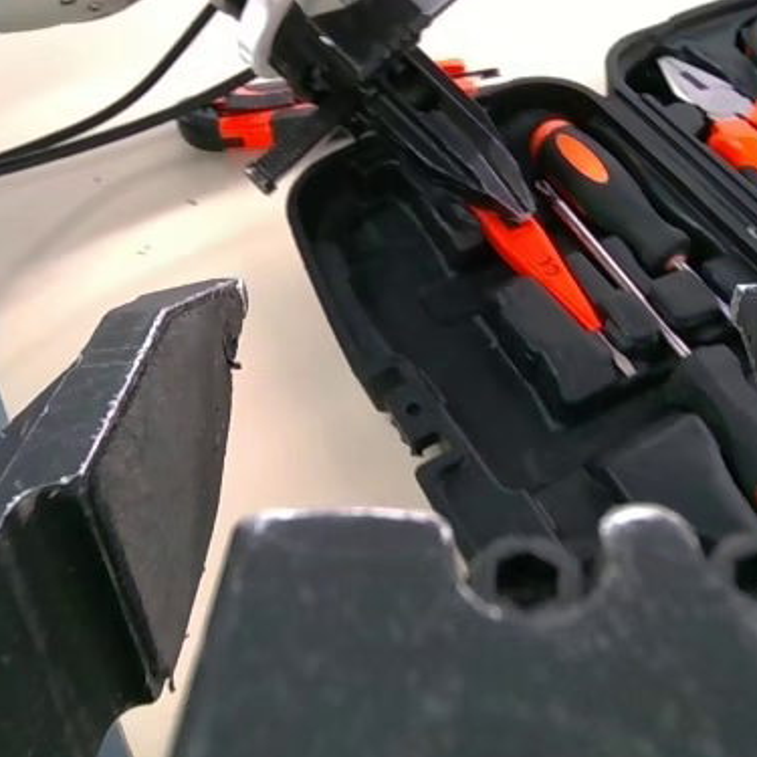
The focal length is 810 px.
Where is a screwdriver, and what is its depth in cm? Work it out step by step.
Position in the image: (580, 166)
Endpoints: (600, 225), (638, 186)
Size in the image = √((638 - 600)² + (225 - 186)²) = 54 px
True size ≈ 2.1 cm
Depth = focal length · true size / size in the image = 810 · 2.1 / 54 = 31.5 cm
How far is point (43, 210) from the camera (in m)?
0.348
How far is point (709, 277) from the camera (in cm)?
27.6
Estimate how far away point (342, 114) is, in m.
0.284
